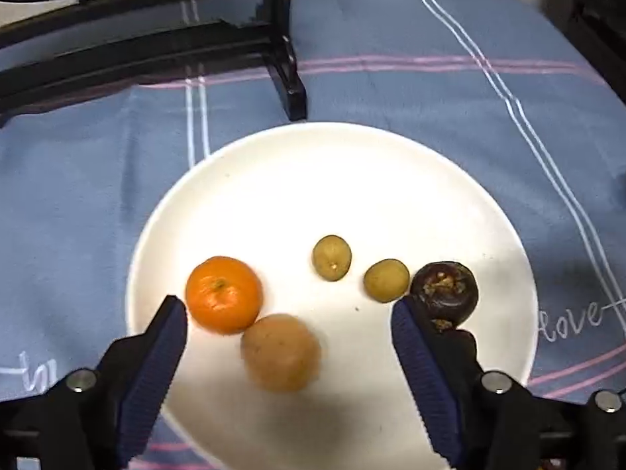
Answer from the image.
Query: The white plate is how far from the camera? Use mm.
Result: About 199 millimeters.
Query: Planning a pinch grasp on the large orange at pixel <222, 289>: how wide is it? Use mm.
Result: About 43 millimeters.
Query: Estimate how far from the lens the large orange at pixel <222, 289> is. Use mm.
Result: About 214 millimeters.
